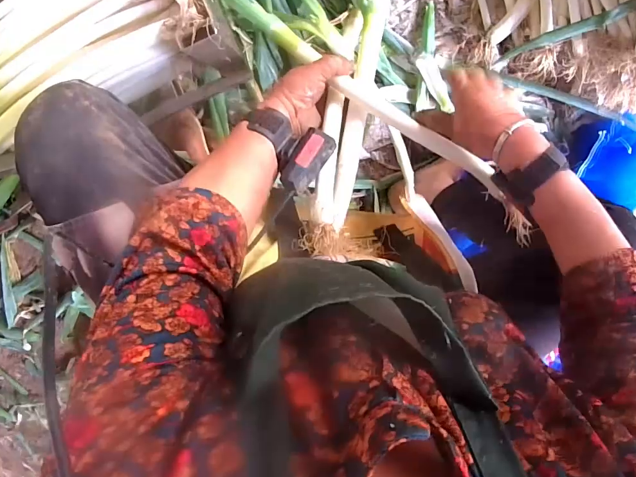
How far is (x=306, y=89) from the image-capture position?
16.00 inches

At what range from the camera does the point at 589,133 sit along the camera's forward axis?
26.14 inches

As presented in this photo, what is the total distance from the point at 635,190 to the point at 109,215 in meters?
0.927

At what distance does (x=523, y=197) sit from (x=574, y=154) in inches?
19.24

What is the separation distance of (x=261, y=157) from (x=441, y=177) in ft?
1.276

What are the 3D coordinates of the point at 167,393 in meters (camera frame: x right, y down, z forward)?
(-0.077, 0.079, 0.181)

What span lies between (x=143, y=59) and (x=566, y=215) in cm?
45.3

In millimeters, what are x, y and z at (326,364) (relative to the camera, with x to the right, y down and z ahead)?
(5, 65, 200)

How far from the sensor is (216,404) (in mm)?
174

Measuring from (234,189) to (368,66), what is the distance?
0.251 metres

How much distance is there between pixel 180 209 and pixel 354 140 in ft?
0.757

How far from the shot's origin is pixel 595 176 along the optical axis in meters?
0.649

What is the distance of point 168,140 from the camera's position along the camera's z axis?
24.48 inches

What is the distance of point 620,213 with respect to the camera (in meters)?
0.363

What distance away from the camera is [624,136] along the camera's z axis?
1.931 feet

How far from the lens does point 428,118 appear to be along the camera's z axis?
41.3 cm

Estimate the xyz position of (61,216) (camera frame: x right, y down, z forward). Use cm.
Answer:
(-23.0, -2.0, 30.2)

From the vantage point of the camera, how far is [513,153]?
1.094ft
